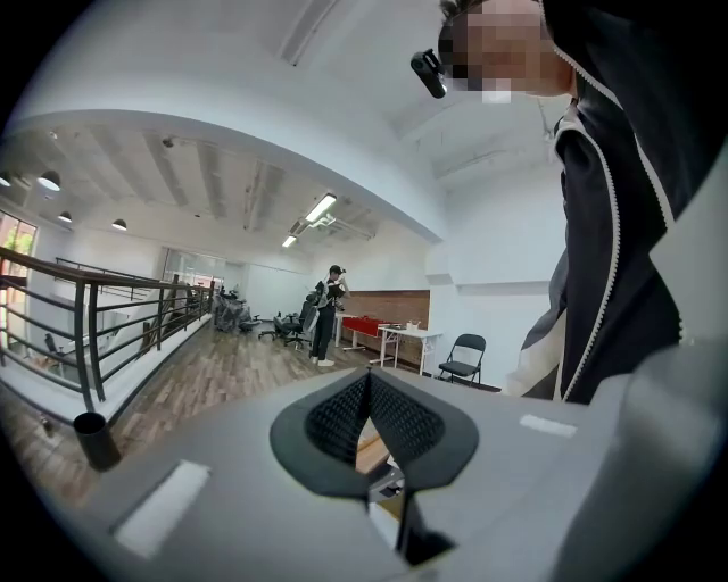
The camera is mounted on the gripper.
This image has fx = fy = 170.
**camera to pixel (471, 288) distance pls**
2.25 metres

**camera to pixel (344, 136) distance pls**
1.34 metres

**camera to pixel (458, 279) distance pls**
2.31 metres

**camera to pixel (332, 132) distance pls**
1.26 metres

